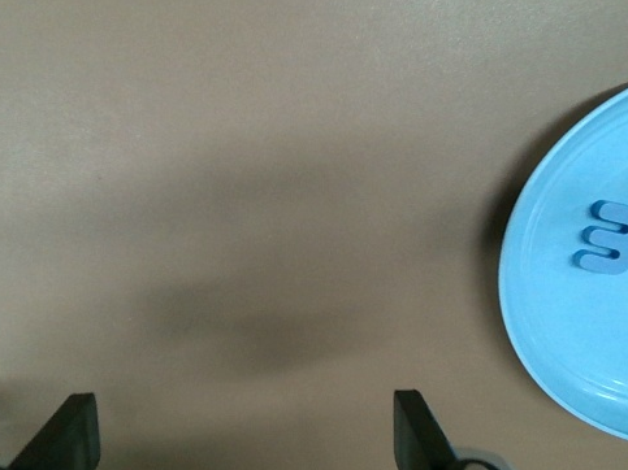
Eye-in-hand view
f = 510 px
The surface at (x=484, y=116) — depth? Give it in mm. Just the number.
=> 263
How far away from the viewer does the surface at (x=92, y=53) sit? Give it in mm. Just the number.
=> 271
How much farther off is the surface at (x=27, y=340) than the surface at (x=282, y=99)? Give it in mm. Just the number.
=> 60
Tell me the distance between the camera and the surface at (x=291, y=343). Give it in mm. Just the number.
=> 310
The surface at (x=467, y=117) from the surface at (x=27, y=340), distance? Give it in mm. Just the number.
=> 310
